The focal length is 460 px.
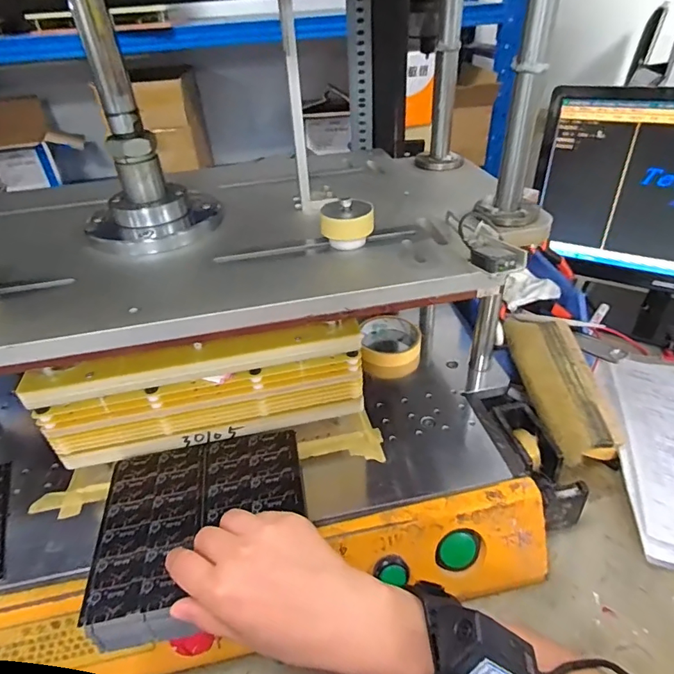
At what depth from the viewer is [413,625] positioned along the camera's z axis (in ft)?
0.915

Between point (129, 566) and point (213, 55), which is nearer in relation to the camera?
point (129, 566)

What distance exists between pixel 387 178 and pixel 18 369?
0.434 meters

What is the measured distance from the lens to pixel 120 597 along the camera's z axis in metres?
0.334

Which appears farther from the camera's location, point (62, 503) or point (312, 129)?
point (312, 129)

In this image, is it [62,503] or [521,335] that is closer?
[62,503]

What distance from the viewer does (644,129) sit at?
0.622 metres

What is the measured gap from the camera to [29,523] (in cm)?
42.9

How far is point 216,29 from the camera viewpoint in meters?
1.351

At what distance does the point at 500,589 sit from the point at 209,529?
290 millimetres

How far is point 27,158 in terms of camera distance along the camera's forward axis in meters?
1.346

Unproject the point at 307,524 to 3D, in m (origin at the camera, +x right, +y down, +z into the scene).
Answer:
(-0.019, 0.124, 0.305)

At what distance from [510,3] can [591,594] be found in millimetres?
1641

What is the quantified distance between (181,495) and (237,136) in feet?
5.557

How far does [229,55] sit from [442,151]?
132.3 cm

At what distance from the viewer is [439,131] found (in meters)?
0.561

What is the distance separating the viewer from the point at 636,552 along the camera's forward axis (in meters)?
0.461

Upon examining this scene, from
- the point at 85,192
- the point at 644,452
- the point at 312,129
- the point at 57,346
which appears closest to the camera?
the point at 57,346

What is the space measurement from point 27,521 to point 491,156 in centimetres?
172.8

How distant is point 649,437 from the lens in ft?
1.802

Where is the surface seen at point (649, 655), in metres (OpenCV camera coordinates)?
(0.266, 0.271, 0.392)

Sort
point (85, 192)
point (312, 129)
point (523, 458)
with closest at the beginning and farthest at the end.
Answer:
point (523, 458) < point (85, 192) < point (312, 129)

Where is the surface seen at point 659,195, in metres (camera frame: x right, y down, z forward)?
(0.453, -0.198, 0.648)
